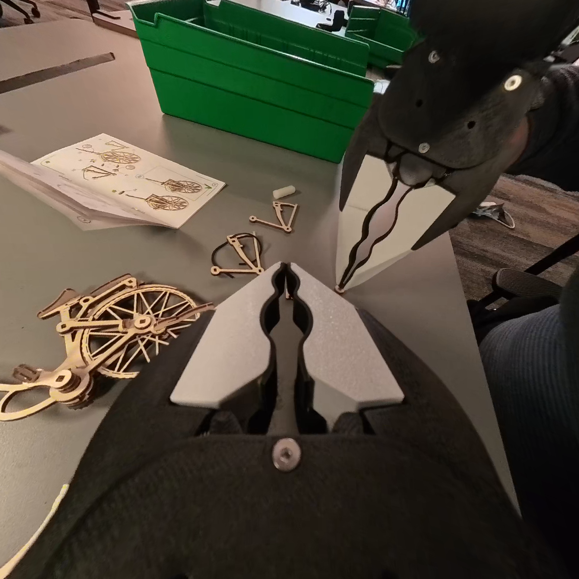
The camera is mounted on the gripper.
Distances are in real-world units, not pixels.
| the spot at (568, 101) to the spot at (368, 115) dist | 13.1 cm |
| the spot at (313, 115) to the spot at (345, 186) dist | 19.9 cm |
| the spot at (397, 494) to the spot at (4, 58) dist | 63.6 cm |
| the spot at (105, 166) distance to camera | 25.5 cm |
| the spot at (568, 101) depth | 15.7 cm |
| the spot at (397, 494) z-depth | 4.5 cm |
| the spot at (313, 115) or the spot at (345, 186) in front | The spot at (345, 186) |
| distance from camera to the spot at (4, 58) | 34.5 cm |
